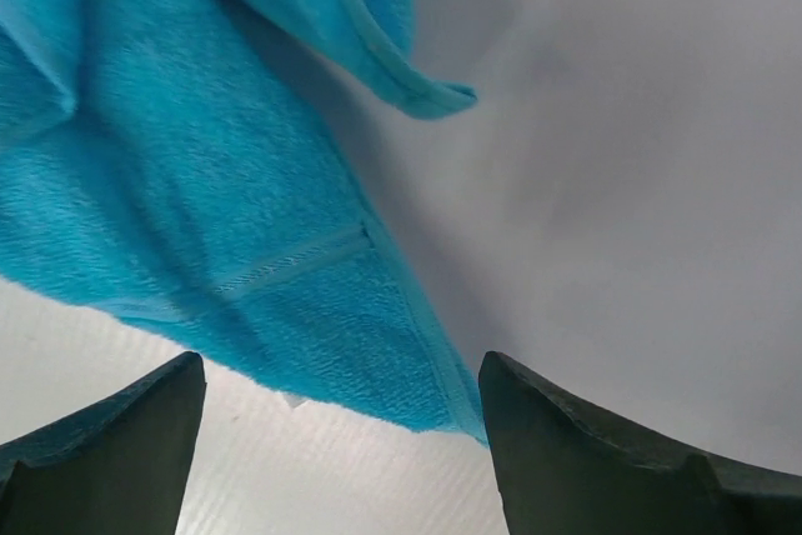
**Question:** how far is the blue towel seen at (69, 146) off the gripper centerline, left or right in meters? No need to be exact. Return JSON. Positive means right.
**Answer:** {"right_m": -0.07}

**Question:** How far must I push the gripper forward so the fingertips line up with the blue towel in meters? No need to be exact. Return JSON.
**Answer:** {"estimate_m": 0.04}

